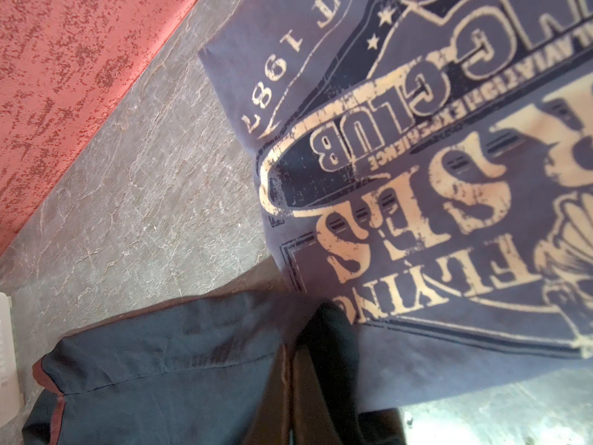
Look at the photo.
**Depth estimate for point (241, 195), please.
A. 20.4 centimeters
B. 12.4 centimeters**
A

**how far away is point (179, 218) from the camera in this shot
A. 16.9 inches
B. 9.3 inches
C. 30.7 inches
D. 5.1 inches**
B

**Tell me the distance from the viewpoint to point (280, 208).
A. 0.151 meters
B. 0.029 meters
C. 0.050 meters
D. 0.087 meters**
A

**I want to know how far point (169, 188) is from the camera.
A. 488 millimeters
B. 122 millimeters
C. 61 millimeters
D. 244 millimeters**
D

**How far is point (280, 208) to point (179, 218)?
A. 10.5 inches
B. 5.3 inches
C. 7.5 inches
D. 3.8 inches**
B

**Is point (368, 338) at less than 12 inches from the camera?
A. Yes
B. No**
A

